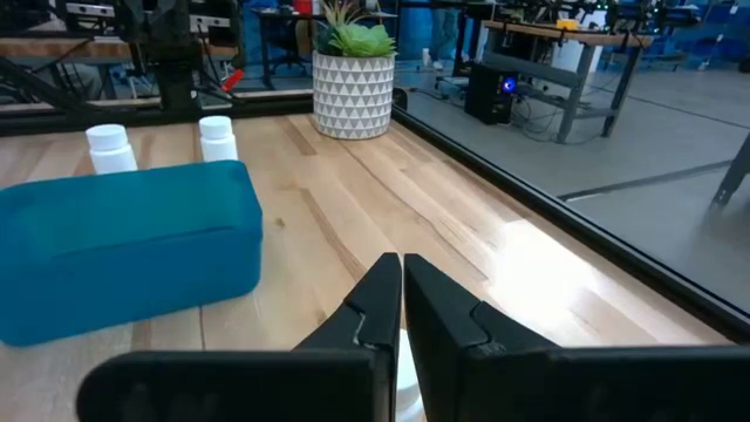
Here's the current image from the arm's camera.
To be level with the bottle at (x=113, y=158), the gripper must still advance 31 centimetres.
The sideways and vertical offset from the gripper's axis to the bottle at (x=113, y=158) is 30 centimetres left and 4 centimetres down.
